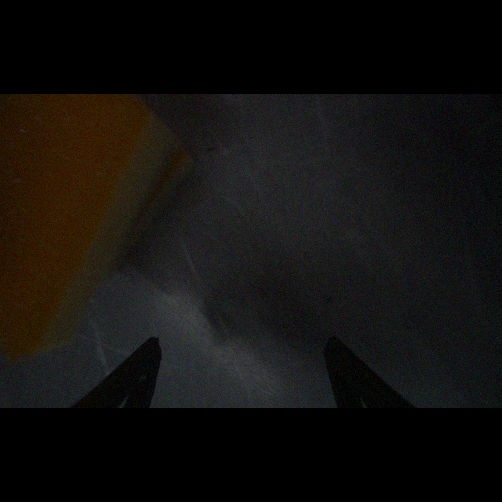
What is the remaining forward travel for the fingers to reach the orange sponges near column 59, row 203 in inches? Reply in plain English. Close to 0.4 inches.
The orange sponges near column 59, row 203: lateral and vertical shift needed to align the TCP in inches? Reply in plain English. 2.9 inches left and 2.8 inches up.
